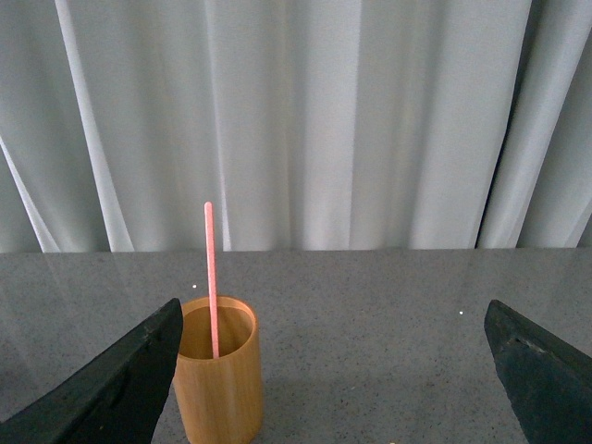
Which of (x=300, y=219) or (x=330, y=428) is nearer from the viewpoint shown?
(x=330, y=428)

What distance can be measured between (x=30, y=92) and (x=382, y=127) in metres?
0.51

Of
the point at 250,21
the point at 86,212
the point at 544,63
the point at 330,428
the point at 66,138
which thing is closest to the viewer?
the point at 330,428

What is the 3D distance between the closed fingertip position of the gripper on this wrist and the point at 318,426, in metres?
0.32

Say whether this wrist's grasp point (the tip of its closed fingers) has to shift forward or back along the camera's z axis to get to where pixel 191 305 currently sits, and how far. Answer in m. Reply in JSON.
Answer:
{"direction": "forward", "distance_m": 0.241}

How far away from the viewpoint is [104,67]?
48.7cm

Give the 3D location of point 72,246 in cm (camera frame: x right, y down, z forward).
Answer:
(-39.7, 3.5, 64.7)

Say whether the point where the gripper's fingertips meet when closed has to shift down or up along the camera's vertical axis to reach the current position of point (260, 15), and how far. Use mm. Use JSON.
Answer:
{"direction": "up", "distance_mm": 295}

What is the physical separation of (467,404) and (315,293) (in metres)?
0.24

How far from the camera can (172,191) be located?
24.41 inches

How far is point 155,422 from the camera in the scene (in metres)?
0.09

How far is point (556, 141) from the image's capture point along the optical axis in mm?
569

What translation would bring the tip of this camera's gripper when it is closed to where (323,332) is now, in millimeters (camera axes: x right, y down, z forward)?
(27, 116, 381)

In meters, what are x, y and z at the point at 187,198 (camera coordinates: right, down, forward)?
(-0.189, -0.049, 0.636)

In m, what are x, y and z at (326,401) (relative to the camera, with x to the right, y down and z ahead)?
(0.032, 0.189, 0.394)

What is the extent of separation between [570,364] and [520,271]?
1.992 feet

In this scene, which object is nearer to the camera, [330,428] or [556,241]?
[330,428]

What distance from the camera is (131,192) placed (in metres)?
0.59

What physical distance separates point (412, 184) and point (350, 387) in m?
0.35

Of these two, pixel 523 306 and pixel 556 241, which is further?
pixel 556 241

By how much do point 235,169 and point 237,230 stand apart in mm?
113

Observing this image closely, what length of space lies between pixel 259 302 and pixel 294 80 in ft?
1.07

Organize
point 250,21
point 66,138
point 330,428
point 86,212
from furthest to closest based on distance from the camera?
point 86,212
point 66,138
point 250,21
point 330,428

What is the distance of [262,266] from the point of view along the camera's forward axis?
610mm

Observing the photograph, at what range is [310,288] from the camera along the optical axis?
1.842 feet

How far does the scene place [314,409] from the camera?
38.6 centimetres

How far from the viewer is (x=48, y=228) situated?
622 mm
